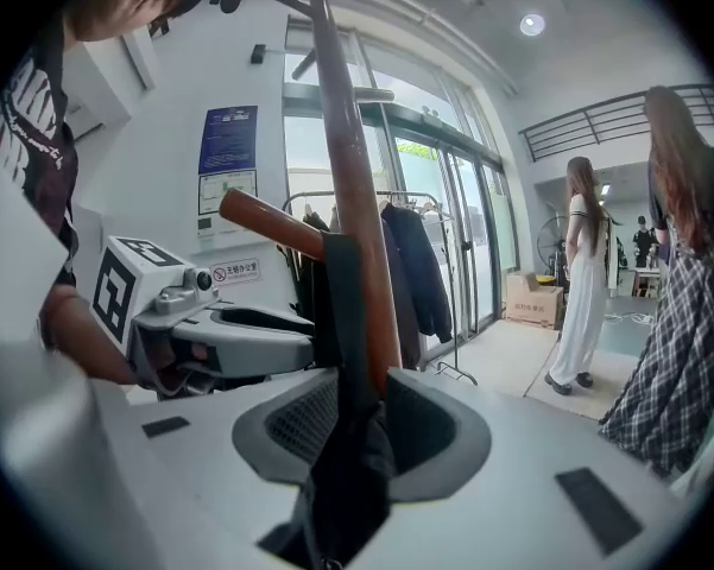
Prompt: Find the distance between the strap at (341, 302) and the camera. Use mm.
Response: Roughly 106 mm

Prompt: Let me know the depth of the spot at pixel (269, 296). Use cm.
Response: Roughly 83.0 cm

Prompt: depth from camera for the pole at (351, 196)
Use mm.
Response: Roughly 123 mm

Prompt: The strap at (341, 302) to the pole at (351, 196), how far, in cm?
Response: Roughly 7.7 cm

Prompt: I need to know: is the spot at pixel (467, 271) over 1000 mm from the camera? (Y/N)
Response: Y

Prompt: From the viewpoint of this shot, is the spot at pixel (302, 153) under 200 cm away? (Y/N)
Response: Y

